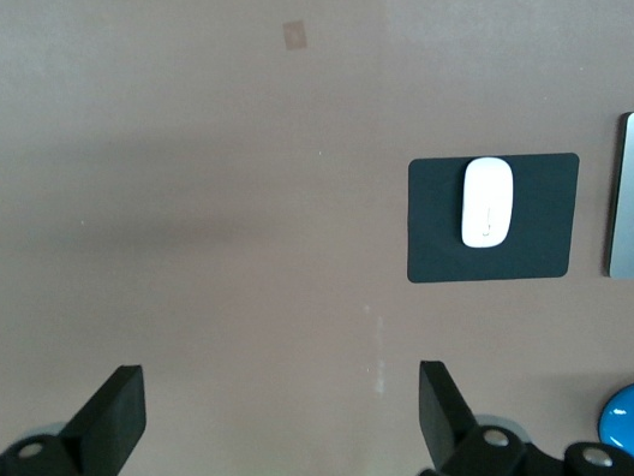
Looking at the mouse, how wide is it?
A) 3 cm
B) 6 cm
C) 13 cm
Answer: B
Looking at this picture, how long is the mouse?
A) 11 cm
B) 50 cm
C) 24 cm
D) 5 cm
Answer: A
